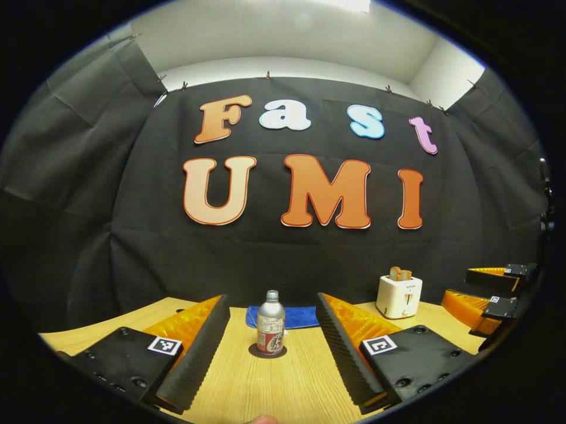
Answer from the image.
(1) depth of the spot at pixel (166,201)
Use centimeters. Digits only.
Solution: 70.1
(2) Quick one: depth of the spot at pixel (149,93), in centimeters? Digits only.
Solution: 76.6
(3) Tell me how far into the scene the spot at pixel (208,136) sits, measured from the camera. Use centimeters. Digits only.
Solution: 80.5
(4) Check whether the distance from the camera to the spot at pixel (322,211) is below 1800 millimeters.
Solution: Yes.
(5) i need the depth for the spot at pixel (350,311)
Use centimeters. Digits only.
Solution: 11.9
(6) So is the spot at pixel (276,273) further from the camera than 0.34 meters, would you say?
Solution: Yes.
